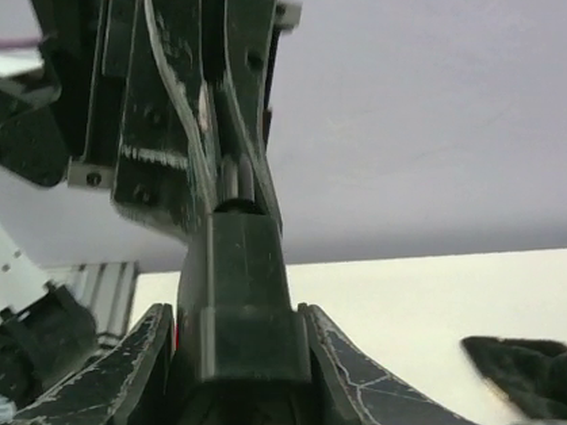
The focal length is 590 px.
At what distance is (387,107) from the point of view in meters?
0.774

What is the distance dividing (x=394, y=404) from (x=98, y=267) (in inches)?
30.89

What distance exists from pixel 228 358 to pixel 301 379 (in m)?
0.014

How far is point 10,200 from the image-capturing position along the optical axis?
773 millimetres

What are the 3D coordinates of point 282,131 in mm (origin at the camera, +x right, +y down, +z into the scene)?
(-3, -104, 772)

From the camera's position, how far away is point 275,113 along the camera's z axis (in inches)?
29.99

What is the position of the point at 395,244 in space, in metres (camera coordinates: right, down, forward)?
(0.163, 0.048, 0.870)

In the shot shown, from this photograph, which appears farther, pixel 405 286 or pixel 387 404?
pixel 405 286

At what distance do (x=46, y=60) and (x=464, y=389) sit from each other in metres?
0.502

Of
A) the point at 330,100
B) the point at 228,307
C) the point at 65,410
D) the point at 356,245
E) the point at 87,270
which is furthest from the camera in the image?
the point at 356,245

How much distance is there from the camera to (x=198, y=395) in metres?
0.100

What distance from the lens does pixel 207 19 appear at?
213mm

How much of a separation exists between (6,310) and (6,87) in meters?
0.208

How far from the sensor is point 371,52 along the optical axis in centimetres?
73.9

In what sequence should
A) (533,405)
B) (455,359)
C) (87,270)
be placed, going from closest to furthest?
(533,405) → (455,359) → (87,270)

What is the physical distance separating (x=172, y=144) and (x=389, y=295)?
579 mm

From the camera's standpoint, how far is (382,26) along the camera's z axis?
0.726m

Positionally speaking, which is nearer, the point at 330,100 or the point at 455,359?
the point at 455,359

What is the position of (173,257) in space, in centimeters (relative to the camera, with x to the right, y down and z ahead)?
(-15.9, 6.6, 83.5)

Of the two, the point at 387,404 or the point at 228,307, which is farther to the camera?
the point at 228,307

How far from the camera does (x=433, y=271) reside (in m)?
0.800

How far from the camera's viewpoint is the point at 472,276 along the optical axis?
0.787 m

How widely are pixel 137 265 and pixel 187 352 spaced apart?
746mm
